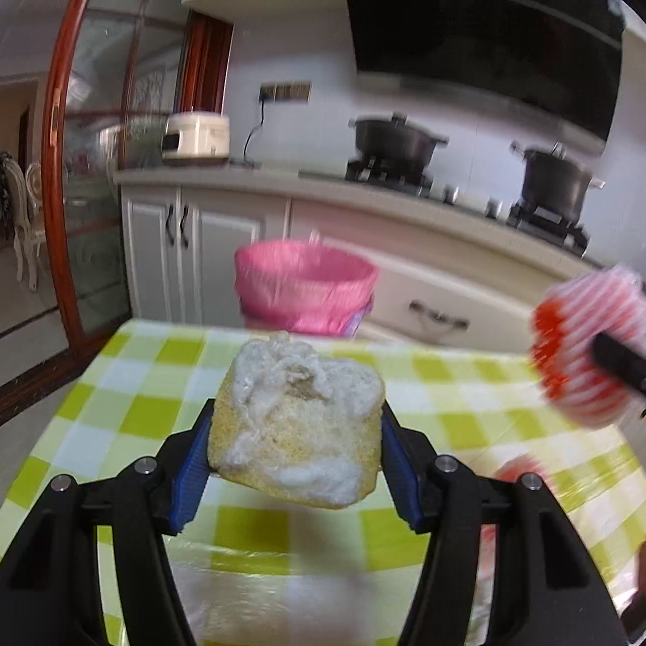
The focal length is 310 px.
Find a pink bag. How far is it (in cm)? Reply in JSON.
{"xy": [302, 287], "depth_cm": 42.5}
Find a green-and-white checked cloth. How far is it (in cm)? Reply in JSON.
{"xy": [266, 572], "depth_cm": 16.7}
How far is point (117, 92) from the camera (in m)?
0.84
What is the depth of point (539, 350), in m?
0.15
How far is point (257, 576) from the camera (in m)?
0.16
